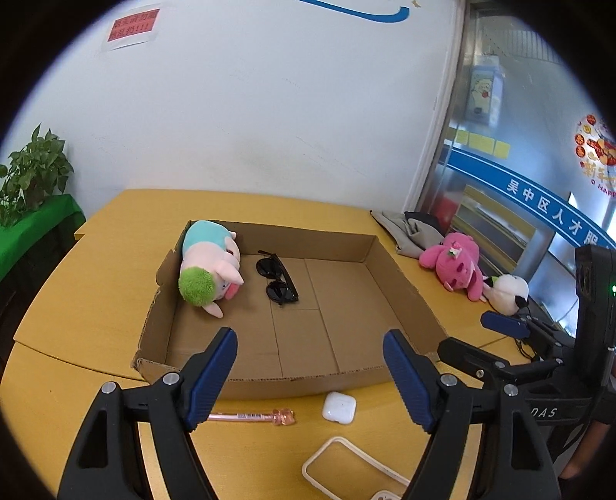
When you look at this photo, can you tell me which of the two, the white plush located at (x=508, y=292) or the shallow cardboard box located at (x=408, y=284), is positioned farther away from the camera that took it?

That's the white plush.

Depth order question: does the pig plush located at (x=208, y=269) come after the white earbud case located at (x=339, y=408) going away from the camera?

yes

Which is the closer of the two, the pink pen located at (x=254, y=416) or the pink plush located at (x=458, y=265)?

That's the pink pen.

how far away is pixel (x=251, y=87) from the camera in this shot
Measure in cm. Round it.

About 66 centimetres.

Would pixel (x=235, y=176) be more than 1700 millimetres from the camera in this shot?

no

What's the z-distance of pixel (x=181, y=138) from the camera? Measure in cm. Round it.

I'd estimate 70 centimetres.

